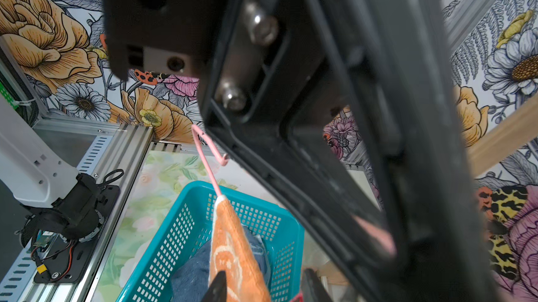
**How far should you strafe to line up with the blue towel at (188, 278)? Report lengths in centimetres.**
left by 14 centimeters

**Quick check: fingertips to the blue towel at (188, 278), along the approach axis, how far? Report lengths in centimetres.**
roughly 19 centimeters

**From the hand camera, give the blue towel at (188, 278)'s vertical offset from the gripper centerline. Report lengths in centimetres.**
down by 27 centimeters

